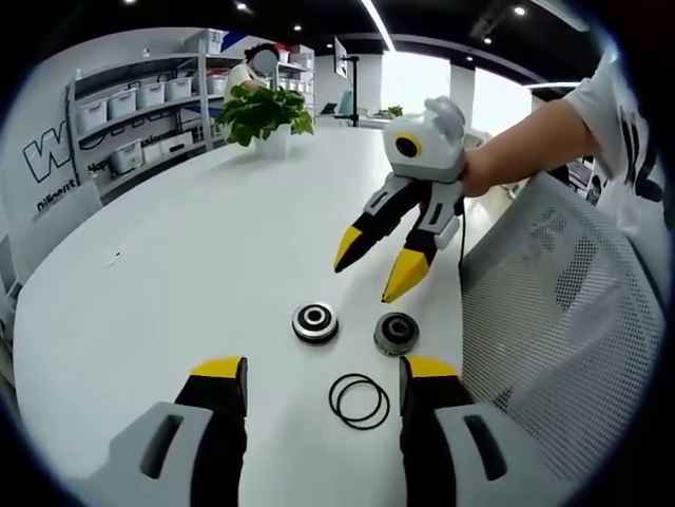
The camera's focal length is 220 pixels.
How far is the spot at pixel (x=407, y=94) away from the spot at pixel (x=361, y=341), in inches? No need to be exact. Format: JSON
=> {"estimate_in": 212}
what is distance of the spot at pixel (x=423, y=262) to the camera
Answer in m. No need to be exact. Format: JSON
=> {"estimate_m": 0.17}
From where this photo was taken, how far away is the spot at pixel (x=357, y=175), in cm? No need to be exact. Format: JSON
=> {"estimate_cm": 58}
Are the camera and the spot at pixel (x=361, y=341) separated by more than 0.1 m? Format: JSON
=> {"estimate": true}
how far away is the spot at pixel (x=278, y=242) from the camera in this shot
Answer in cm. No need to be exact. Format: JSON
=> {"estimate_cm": 33}
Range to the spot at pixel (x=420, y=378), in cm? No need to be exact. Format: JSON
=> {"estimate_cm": 8}
